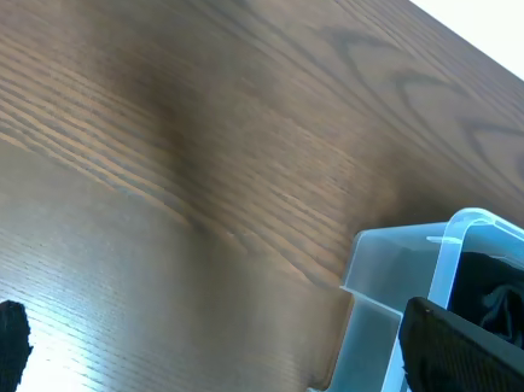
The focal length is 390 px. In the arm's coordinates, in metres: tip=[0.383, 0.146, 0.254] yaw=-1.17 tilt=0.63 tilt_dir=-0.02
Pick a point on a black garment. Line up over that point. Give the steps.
Black garment: at (523, 308)
Where the gripper would land: (116, 251)
Offset right in the image ≈ 0.271 m
Offset up in the image ≈ -0.034 m
Image right, in the arm's axes = (cos(yaw), sin(yaw)) = (cos(-1.17), sin(-1.17)) = (0.390, -0.921)
Image up, in the arm's axes = (-sin(yaw), cos(yaw)) = (0.921, 0.390)
Move = offset right × image right + offset up × image up = 0.271 × (0.390, -0.921) + (-0.034) × (0.921, 0.390) = (0.074, -0.263) m
Goal = tip + move = (0.383, 0.146) + (0.074, -0.263) = (0.457, -0.117) m
Length of the move = √(0.074² + (-0.263)²) = 0.273 m
Lined up already (within 0.02 m)? 0.273 ≥ 0.02, so no
